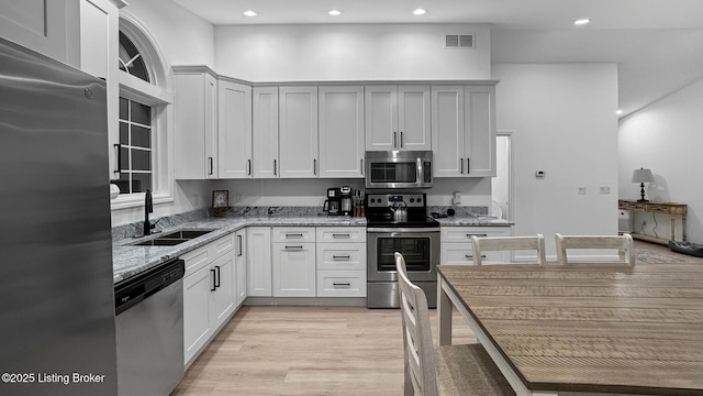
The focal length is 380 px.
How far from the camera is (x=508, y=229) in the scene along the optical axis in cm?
383

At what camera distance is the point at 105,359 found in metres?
1.22

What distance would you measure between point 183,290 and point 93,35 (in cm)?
153

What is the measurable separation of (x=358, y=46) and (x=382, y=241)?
2325 millimetres

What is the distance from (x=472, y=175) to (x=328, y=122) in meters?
1.72

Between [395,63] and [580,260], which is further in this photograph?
[580,260]

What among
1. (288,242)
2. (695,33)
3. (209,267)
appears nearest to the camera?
(209,267)

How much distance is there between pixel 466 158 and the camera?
4246 mm

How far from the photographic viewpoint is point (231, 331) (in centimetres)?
329

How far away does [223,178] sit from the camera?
4062mm

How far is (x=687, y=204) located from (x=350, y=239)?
7065mm

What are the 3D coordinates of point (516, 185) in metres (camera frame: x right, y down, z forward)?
(2.43, -0.19, 5.55)

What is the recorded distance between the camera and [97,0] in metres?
2.03

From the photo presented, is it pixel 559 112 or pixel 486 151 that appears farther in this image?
pixel 559 112

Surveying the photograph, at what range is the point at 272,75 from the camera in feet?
14.7

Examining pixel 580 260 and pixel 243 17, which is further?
pixel 580 260

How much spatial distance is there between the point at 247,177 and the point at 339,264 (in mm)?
1388

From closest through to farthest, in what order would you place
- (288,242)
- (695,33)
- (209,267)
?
(209,267)
(288,242)
(695,33)

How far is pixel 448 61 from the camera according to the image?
447 cm

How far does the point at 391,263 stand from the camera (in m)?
3.91

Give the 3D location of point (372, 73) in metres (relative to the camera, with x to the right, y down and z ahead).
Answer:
(0.25, -1.48, 4.49)

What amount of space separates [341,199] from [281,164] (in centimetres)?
80

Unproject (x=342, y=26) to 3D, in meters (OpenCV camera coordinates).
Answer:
(-0.11, -2.01, 4.46)
